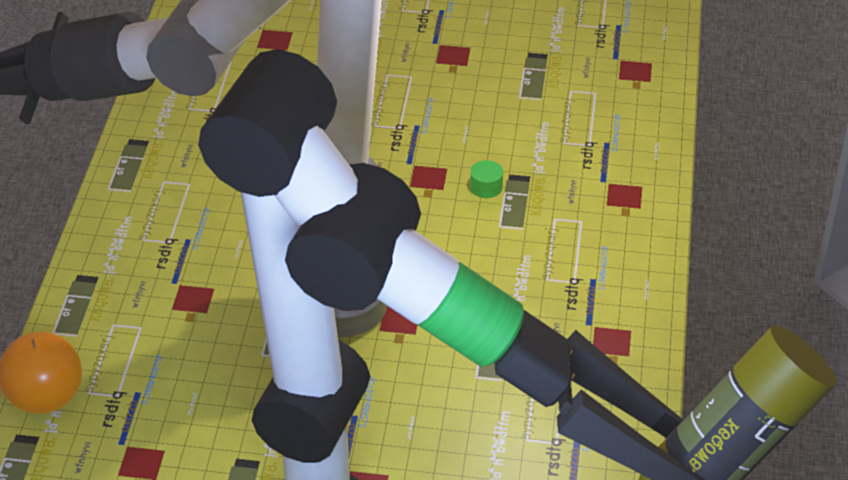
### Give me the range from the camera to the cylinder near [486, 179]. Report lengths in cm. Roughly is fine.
184 centimetres

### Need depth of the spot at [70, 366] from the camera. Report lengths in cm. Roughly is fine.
162 centimetres

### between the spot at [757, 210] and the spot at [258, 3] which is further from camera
the spot at [757, 210]

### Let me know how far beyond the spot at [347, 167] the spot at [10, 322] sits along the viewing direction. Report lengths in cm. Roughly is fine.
156 centimetres

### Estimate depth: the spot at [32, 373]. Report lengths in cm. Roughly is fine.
160 centimetres

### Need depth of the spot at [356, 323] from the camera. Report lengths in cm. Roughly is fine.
170 centimetres

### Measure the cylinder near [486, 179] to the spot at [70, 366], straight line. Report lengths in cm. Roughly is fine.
47 centimetres

